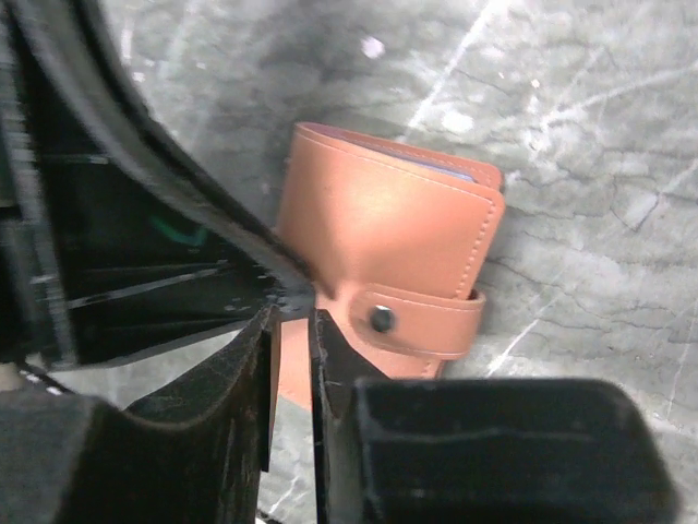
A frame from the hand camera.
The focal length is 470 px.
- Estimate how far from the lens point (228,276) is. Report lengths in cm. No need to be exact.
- I'd say 15cm.
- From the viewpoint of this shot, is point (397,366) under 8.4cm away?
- No
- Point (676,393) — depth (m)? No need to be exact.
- Looks like 0.16m.
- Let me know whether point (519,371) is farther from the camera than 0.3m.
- No
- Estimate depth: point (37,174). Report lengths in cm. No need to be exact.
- I'd estimate 10cm.
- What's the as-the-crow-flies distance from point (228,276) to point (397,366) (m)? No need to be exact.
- About 0.07m, straight-line.
